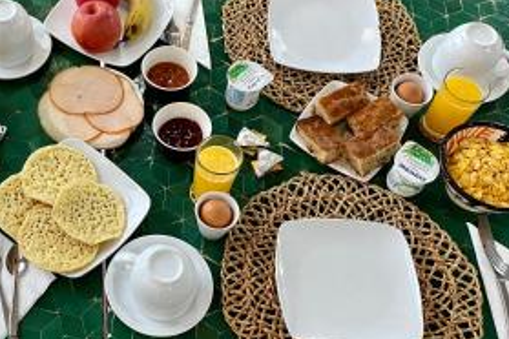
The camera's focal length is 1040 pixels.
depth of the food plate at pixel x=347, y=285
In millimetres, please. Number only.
1452
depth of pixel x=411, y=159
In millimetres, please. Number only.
1505
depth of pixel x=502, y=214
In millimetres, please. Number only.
1514
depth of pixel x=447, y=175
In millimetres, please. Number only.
1506
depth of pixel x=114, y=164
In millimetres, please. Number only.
1547
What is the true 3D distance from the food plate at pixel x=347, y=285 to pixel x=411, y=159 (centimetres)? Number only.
21
